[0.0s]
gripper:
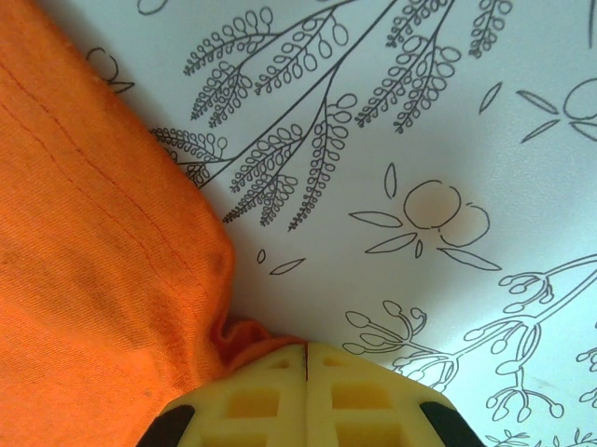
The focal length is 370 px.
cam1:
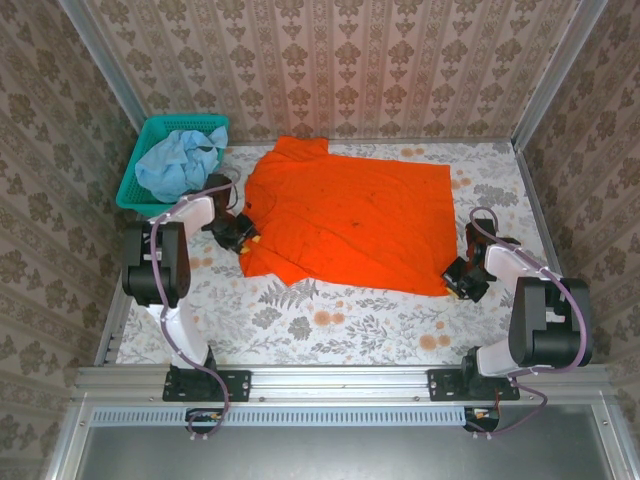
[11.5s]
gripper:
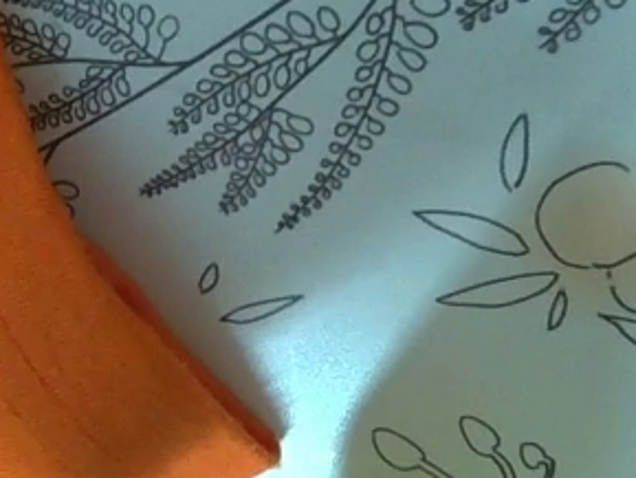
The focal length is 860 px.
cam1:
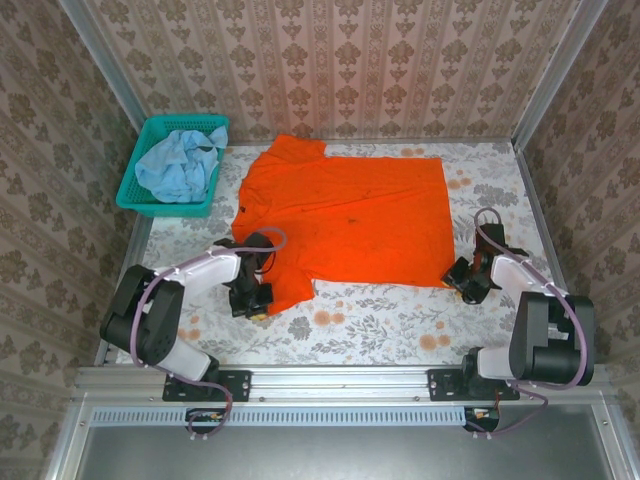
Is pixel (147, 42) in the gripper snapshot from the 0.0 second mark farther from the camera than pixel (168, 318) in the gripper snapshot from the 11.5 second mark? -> no
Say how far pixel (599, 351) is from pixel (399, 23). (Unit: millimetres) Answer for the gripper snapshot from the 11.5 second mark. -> 36
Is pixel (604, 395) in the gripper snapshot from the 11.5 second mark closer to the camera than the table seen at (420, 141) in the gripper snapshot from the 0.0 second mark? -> no
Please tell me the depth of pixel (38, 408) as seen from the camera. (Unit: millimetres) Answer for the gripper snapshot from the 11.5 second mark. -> 98
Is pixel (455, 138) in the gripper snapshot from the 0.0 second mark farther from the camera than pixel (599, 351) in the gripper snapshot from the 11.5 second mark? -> no
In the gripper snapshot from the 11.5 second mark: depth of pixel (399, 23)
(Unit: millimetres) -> 75
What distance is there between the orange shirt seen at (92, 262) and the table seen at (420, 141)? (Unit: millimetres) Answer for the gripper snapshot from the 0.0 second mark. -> 75
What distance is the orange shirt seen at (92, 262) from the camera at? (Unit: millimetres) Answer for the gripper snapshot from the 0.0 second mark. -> 83
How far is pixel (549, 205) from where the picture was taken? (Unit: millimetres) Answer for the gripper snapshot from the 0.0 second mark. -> 67
